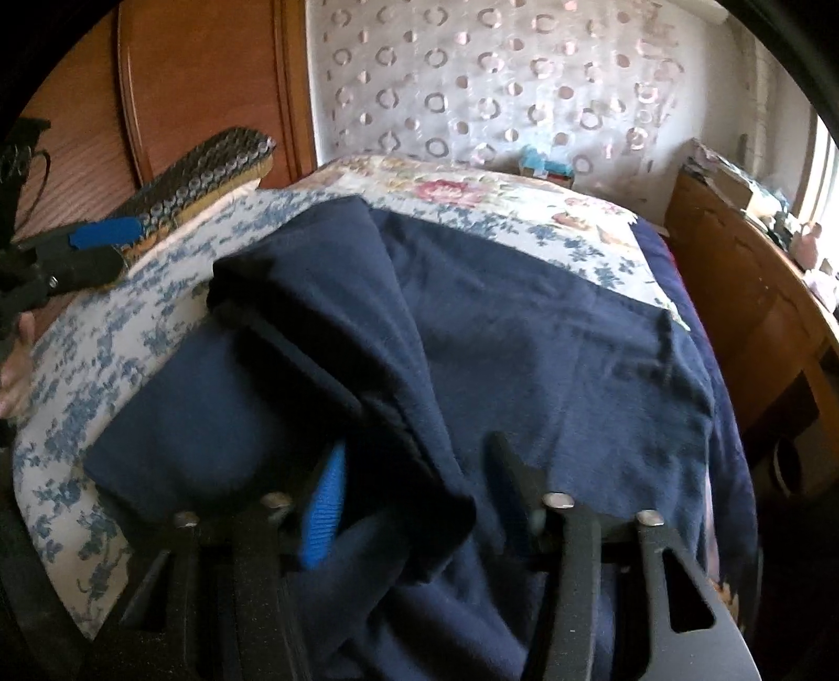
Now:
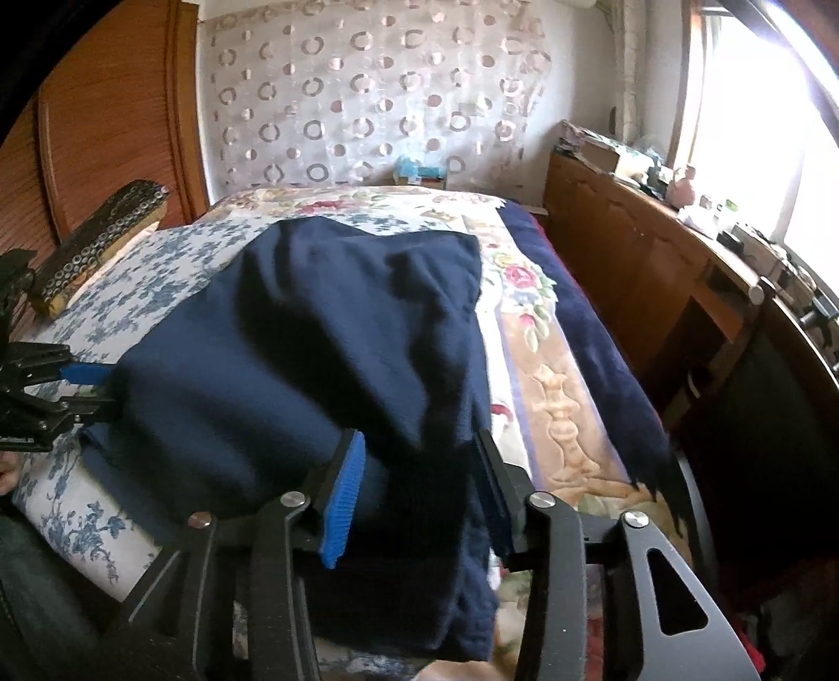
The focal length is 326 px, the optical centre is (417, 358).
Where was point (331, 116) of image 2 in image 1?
[456, 91]
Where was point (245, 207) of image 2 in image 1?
[359, 172]
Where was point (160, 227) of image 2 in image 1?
[262, 185]
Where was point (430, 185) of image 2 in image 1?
[558, 183]
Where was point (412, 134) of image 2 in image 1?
[541, 124]
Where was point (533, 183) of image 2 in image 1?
[657, 199]
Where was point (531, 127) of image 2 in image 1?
[662, 140]
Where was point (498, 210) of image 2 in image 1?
[631, 226]
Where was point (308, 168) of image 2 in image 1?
[427, 141]
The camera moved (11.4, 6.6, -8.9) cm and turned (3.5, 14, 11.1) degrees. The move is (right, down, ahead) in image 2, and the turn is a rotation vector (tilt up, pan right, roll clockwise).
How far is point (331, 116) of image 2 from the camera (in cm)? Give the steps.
In image 1: (456, 91)
Lens distortion: too large to triangulate
Depth ≈ 156.2 cm
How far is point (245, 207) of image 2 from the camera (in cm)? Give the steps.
In image 1: (359, 172)
Lens distortion: too large to triangulate
Depth ≈ 119.5 cm
